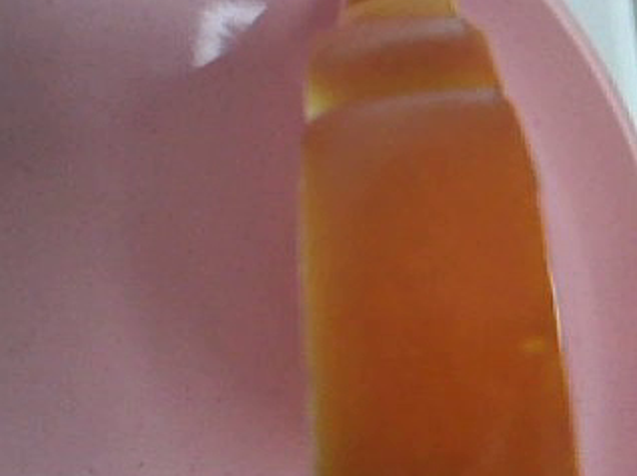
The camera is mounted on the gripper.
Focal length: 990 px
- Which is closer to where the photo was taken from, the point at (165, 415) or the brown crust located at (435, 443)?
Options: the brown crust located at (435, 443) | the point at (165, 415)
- the brown crust located at (435, 443)
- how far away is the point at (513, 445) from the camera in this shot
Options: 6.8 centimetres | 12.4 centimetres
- 6.8 centimetres
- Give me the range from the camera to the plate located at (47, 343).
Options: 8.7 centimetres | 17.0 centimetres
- 17.0 centimetres
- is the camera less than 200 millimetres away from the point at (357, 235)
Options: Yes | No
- Yes
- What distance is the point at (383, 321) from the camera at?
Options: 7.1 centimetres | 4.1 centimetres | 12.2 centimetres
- 7.1 centimetres
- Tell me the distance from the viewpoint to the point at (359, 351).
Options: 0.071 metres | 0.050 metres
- 0.071 metres
